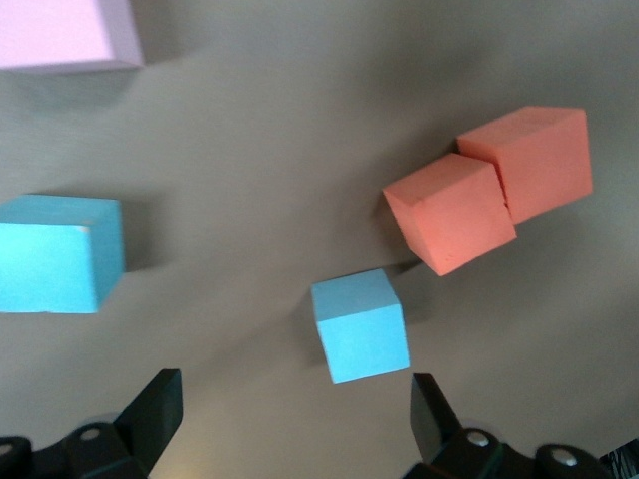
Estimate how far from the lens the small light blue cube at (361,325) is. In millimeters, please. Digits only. 279
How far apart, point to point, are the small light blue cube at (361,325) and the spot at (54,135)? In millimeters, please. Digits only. 245
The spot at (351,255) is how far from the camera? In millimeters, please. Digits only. 324
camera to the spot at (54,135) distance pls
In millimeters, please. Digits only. 258
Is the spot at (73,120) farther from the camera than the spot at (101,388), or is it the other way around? spot at (101,388)
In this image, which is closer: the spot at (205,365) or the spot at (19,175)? spot at (19,175)
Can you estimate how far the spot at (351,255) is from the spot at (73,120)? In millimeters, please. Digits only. 220
